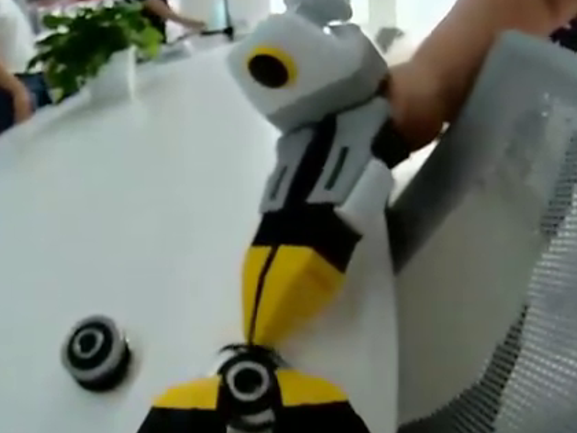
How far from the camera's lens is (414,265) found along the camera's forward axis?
220 millimetres

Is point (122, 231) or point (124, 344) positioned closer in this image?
point (124, 344)

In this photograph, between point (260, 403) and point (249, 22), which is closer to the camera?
point (260, 403)

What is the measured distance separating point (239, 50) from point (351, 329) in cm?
16.7

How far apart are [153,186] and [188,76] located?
0.608 m

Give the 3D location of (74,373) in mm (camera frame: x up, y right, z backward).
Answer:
(-82, -110, -106)

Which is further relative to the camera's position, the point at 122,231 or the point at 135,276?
the point at 122,231

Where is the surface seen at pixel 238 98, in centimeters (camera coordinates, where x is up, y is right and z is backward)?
(21.9, -8.5, -50.1)

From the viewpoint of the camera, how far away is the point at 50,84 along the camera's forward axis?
1.683 ft

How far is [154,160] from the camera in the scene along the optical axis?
1.050 ft

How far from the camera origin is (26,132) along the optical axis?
1.908 feet

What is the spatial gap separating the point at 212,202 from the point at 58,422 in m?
0.210

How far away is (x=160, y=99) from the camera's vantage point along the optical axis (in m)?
0.557

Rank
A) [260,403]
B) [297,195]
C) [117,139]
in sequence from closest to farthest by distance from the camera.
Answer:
[260,403] < [297,195] < [117,139]

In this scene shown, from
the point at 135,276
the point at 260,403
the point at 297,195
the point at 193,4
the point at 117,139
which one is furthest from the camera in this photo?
the point at 193,4

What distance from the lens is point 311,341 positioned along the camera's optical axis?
15.1 cm

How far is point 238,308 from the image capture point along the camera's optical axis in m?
0.167

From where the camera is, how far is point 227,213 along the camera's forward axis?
237 millimetres

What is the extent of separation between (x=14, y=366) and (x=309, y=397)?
201 millimetres

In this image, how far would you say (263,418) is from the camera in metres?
0.105

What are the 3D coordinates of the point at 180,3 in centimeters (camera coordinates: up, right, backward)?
(318.8, -139.6, -323.5)

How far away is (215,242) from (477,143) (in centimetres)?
20.7
